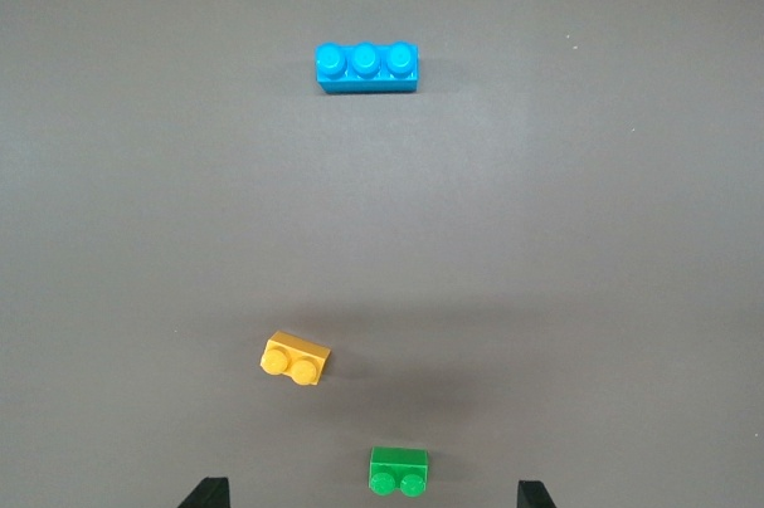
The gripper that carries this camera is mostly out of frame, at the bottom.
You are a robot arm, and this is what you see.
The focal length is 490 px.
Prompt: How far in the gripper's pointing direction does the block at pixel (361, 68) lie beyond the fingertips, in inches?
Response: 11.8 in

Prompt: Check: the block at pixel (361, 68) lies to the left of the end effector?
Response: yep

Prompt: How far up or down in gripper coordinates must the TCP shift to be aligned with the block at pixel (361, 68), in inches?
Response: up: 10.0 in

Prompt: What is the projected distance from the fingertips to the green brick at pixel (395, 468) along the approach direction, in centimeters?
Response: 35.2 cm

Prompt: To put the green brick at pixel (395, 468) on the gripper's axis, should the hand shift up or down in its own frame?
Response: down

